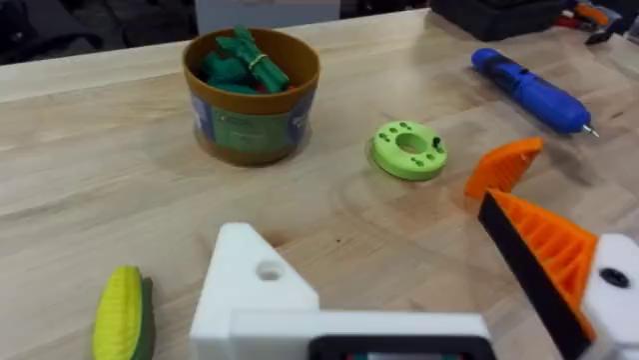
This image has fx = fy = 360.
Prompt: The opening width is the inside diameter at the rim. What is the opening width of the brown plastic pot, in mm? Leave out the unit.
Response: 126

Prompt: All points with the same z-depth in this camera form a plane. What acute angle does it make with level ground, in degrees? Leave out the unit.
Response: 44

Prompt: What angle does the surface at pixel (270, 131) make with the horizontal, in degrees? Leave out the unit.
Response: 84

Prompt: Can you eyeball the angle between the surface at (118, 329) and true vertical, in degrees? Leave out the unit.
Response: 84

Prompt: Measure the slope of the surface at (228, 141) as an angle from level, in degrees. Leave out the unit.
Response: 83

